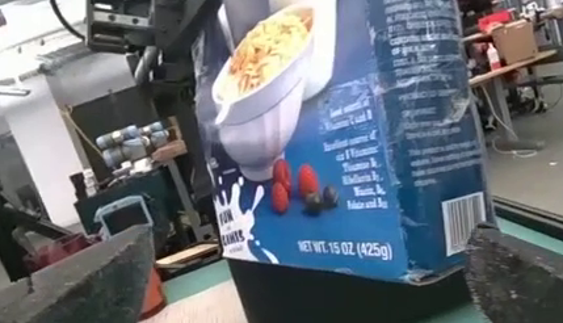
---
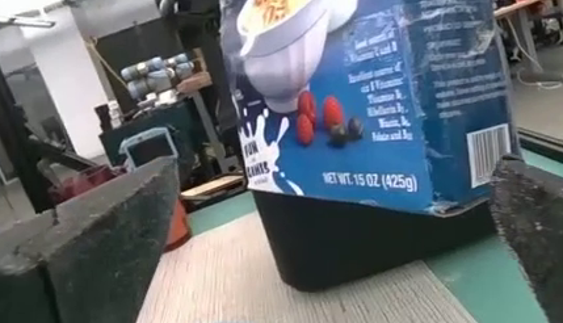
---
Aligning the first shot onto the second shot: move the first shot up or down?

up

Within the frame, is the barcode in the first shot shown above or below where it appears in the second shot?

below

